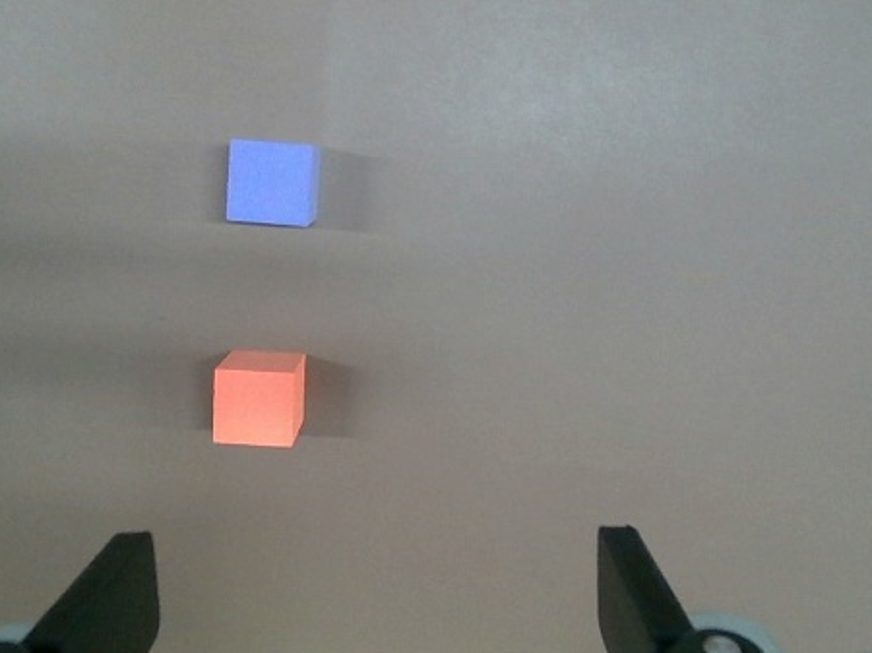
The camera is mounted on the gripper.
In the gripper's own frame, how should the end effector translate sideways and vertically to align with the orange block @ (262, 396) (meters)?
0.113 meters left, 0.087 meters down
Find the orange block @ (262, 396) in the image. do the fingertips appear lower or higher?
lower
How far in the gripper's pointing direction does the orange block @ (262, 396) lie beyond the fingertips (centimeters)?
approx. 41.0 centimeters
